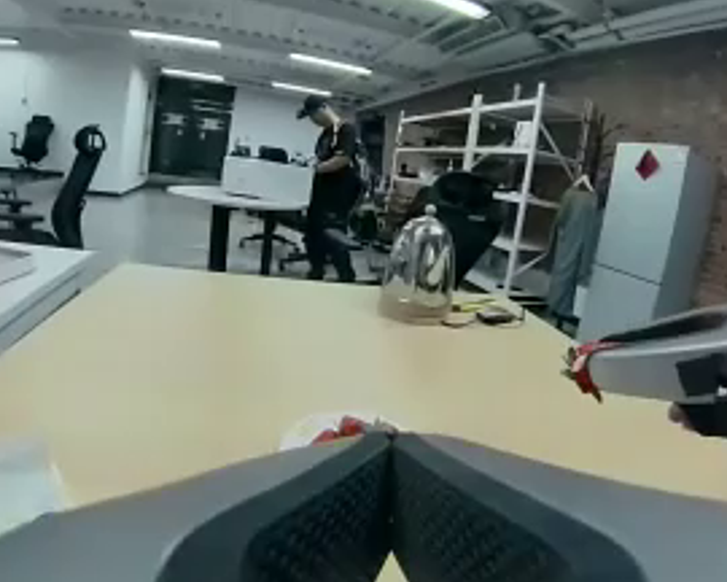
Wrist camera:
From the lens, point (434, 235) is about 0.80 metres away.
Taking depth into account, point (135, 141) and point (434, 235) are 5.47 metres apart.
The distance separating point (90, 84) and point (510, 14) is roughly 5.25 metres.
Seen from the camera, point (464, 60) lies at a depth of 4.40 metres.
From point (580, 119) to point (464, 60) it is 1.96 metres.
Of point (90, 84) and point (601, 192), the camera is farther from point (90, 84).
